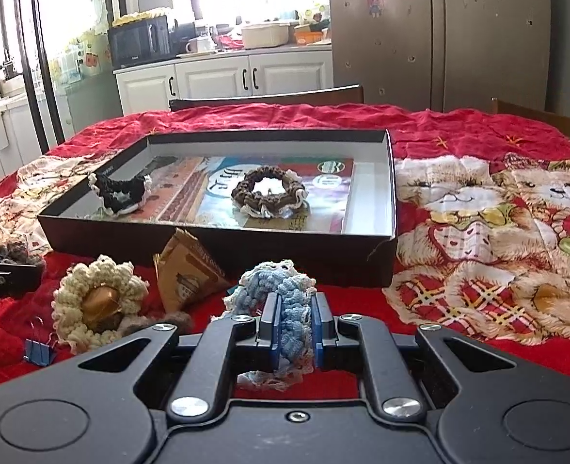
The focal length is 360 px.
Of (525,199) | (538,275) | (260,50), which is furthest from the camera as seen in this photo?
(260,50)

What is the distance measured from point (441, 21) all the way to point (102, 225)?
1372 millimetres

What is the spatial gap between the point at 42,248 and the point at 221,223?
0.200 m

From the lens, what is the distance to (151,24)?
1720 mm

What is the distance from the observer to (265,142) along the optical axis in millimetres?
430

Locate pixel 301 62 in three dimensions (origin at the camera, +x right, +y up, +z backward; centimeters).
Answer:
(8.0, 84.8, -167.8)

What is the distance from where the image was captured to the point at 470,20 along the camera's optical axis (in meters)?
1.072

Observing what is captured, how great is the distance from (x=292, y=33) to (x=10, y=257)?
198.4cm

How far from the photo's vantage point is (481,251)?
0.807 ft

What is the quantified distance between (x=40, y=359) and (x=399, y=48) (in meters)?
1.428

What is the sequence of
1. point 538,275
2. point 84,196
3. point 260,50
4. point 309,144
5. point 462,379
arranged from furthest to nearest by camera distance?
point 260,50, point 309,144, point 84,196, point 538,275, point 462,379

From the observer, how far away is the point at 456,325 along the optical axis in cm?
19.6

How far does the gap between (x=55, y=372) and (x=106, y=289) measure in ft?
0.522

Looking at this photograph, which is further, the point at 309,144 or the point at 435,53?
the point at 435,53

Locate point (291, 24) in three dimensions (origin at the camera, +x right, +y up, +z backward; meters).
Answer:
(0.026, 1.145, -1.769)

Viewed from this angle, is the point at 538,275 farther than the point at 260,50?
No

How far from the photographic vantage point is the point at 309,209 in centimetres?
32.3

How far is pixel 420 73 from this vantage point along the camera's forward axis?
1.246m

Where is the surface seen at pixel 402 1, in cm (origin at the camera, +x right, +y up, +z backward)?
(43.7, 86.4, -111.0)

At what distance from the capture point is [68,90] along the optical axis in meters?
1.746

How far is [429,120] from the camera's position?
1.700ft

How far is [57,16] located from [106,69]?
0.519 m

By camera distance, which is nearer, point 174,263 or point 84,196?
point 174,263
